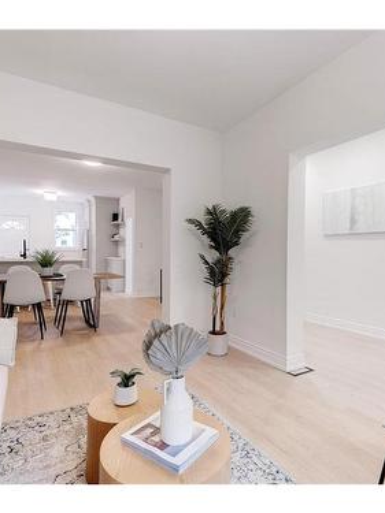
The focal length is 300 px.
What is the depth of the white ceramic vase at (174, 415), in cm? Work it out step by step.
Edge pixels: (176, 377), (176, 446)
True span ~ 23.8 cm
Apparent span = 446 - 377 = 69 px
Distance from the camera = focal length * true span / apparent span = 300 * 23.8 / 69 = 103.5 cm
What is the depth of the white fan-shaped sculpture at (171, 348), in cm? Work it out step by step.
Edge pixels: (141, 348), (207, 348)
True span ~ 22.6 cm
Apparent span = 207 - 141 = 66 px
Distance from the camera = focal length * true span / apparent span = 300 * 22.6 / 66 = 102.7 cm
